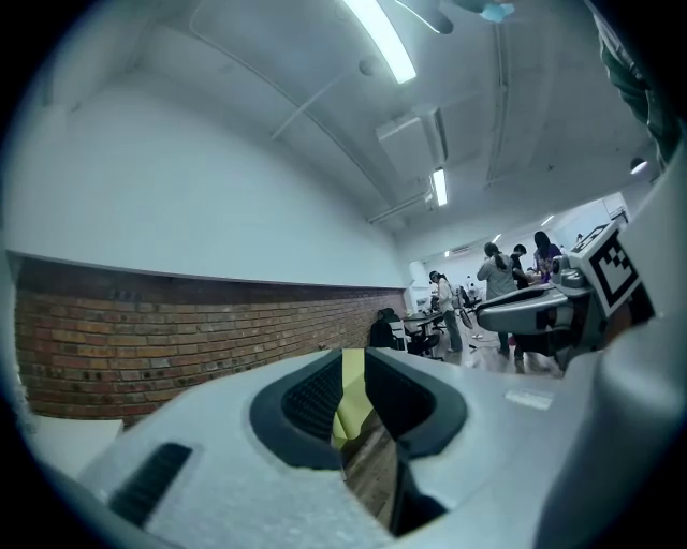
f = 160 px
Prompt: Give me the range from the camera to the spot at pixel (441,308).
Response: Around 267.0 cm.

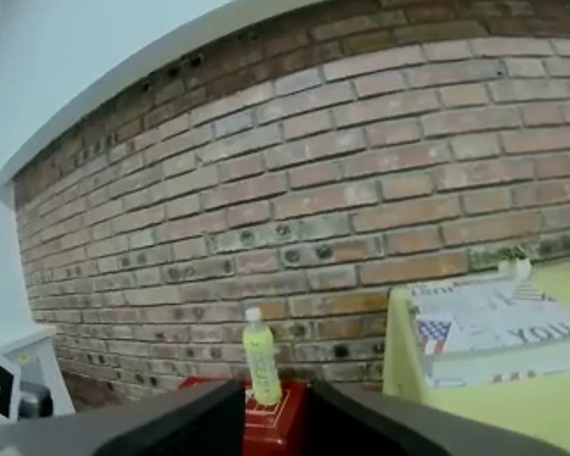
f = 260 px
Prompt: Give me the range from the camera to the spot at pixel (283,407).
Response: Around 49.7 cm.

